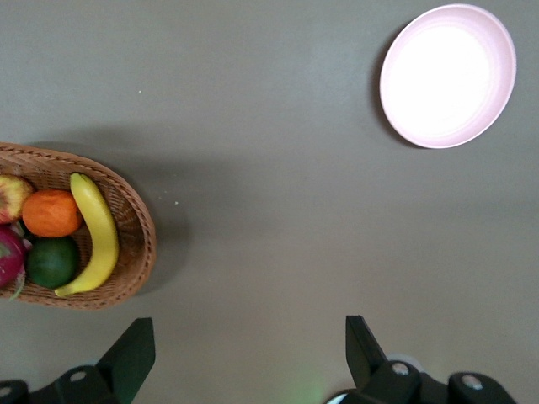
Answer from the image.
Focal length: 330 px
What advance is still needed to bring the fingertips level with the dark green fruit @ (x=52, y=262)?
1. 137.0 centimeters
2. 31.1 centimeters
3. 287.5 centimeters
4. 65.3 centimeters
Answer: 2.
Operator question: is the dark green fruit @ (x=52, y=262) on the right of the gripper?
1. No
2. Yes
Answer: 1.
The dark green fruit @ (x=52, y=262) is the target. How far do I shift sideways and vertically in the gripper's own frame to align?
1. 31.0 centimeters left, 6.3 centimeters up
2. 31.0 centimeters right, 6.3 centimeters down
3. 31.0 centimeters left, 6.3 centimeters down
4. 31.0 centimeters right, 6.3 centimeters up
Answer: 3.
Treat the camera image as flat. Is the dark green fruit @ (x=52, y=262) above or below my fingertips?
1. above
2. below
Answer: 1.
